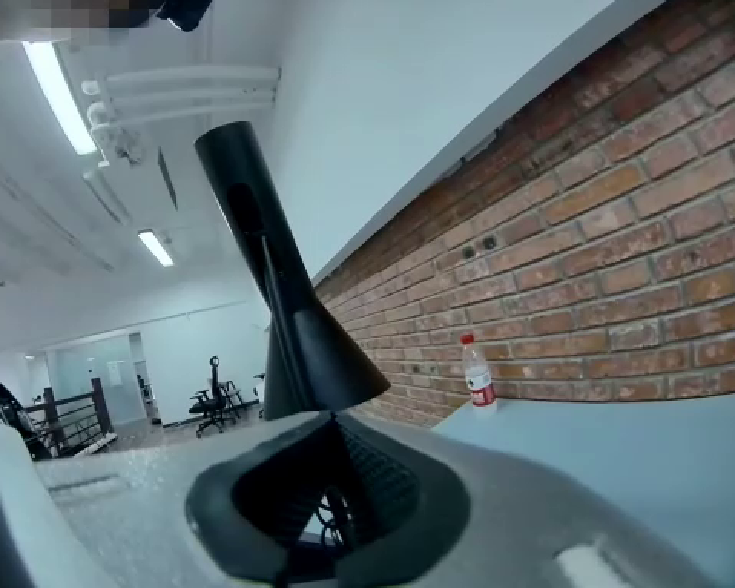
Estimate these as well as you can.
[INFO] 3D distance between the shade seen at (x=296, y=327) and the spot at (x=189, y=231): 4.09 metres
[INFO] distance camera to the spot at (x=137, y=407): 3.25 metres
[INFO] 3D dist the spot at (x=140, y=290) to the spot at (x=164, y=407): 2.38 metres
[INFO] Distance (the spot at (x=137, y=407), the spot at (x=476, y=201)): 6.51 metres
